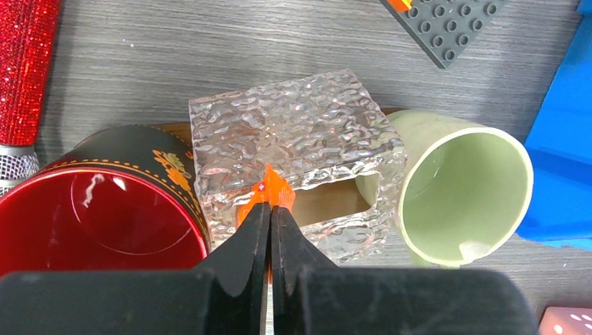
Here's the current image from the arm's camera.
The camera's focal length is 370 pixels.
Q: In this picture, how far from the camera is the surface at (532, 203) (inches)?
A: 12.7 inches
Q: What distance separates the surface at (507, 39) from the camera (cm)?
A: 32.4 centimetres
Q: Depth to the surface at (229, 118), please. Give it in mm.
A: 198 millimetres
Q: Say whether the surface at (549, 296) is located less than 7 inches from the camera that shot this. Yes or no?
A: No
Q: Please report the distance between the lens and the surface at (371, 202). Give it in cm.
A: 20.3 centimetres
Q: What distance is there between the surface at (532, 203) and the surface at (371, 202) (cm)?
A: 20.0 centimetres
